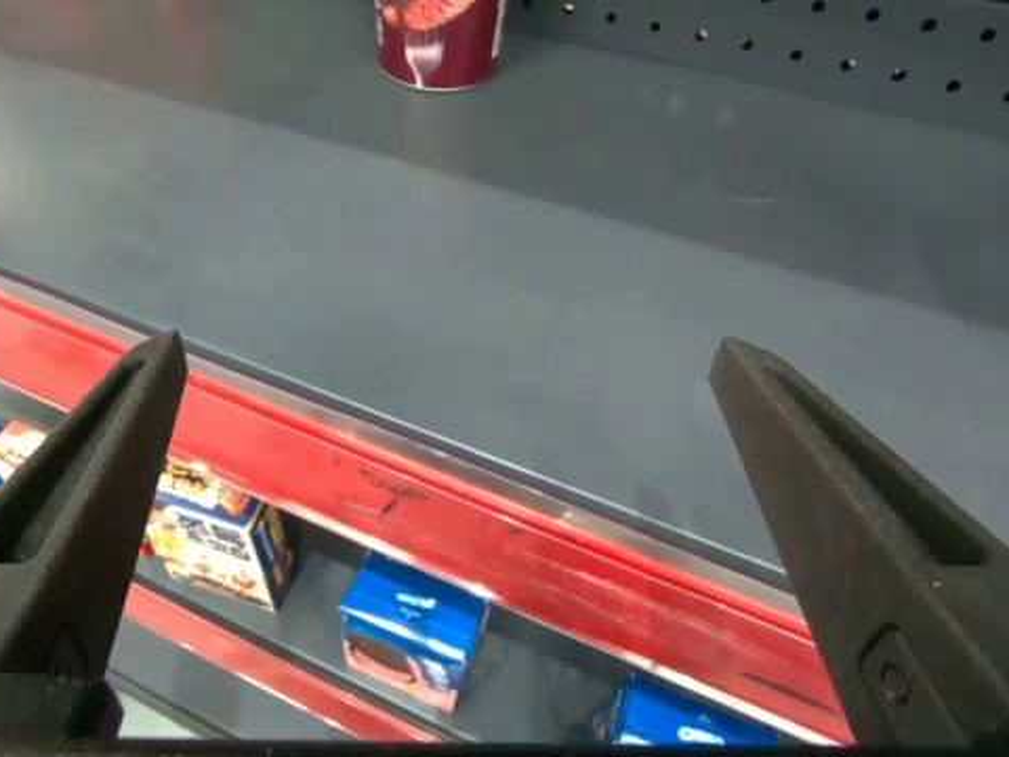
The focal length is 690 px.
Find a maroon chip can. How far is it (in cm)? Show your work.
Position in the image: (438, 34)
Edge pixels: (379, 45), (499, 45)
Apparent size = 499 - 379 = 120 px
Actual size ≈ 6.7 cm
Depth = focal length · actual size / apparent size = 690 · 6.7 / 120 = 38.5 cm
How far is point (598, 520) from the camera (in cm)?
23.3
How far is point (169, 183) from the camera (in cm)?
33.7
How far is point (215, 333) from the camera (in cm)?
28.0
